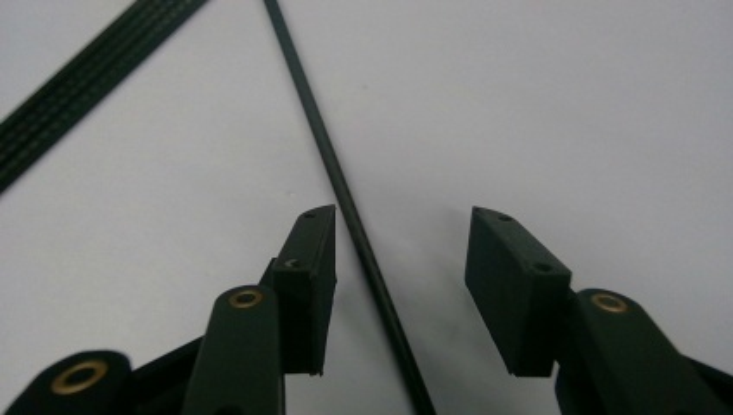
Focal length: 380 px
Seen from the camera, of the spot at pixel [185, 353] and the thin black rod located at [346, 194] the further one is the thin black rod located at [346, 194].
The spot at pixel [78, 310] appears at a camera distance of 5 in.
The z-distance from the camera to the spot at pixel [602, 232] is 5 in.
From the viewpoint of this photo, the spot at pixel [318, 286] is 3 in away.
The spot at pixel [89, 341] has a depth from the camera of 4 in.
